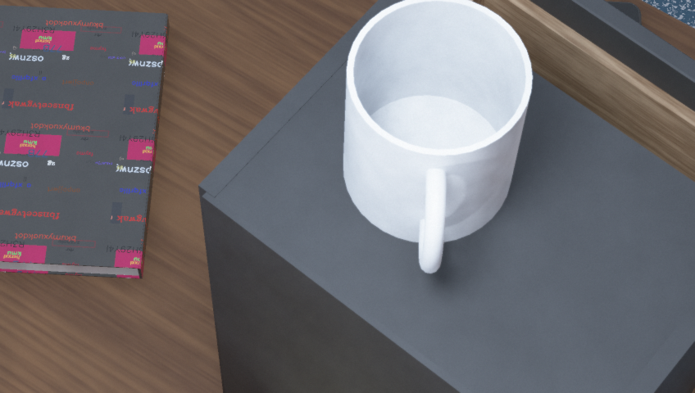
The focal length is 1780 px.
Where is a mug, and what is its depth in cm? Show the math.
Pixel: (438, 104)
Edge pixels: (344, 132), (519, 139)
Apparent span = sqrt((519 - 344)^2 + (139 - 132)^2) = 175 px
Actual span: about 8.7 cm
Depth = focal length * actual span / apparent span = 1780 * 8.7 / 175 = 88.5 cm
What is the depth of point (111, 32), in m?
1.335
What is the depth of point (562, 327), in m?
0.904
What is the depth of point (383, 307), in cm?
90.7
